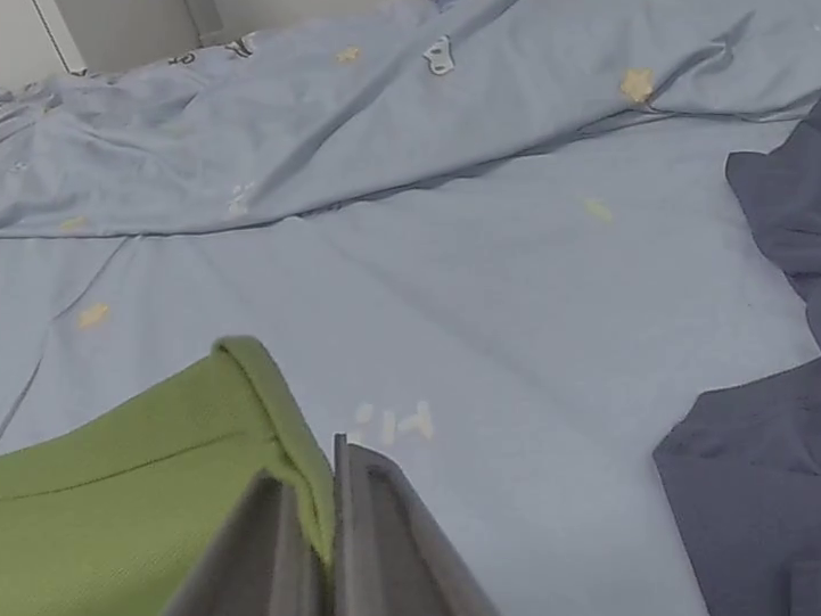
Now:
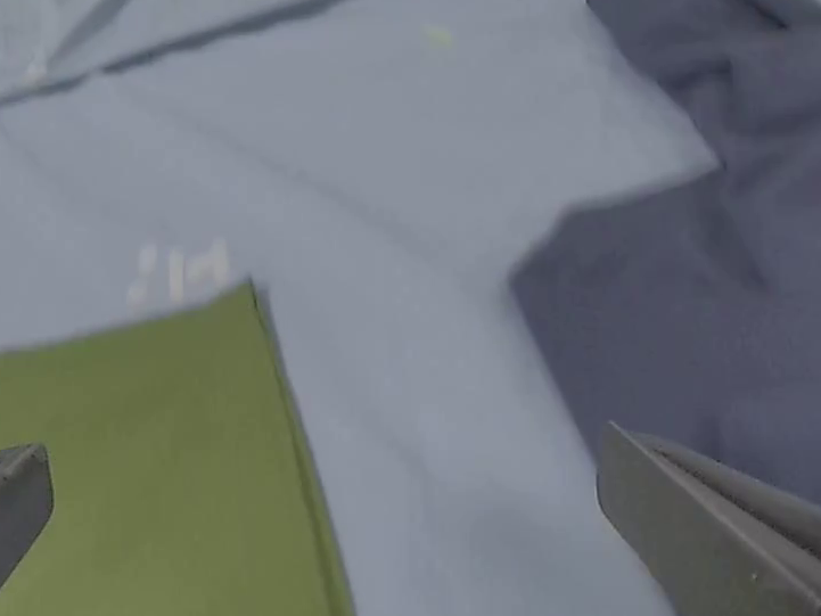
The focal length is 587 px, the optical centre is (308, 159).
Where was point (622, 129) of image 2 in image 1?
[749, 317]
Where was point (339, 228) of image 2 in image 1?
[520, 396]
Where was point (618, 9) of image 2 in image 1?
[752, 190]
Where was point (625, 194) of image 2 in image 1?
[747, 382]
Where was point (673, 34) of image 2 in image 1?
[797, 230]
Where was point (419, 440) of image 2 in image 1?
[579, 572]
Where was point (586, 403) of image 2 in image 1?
[701, 553]
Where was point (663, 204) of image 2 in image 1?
[775, 394]
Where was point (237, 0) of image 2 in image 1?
[417, 159]
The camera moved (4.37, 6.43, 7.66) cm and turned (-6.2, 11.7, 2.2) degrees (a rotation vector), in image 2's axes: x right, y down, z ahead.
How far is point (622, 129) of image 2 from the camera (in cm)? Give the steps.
Same point in image 1: (749, 317)
Lens distortion: too large to triangulate
Depth ≈ 26.7 cm
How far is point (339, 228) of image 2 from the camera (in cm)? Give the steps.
Same point in image 1: (520, 396)
Lens distortion: too large to triangulate
Depth ≈ 26.3 cm
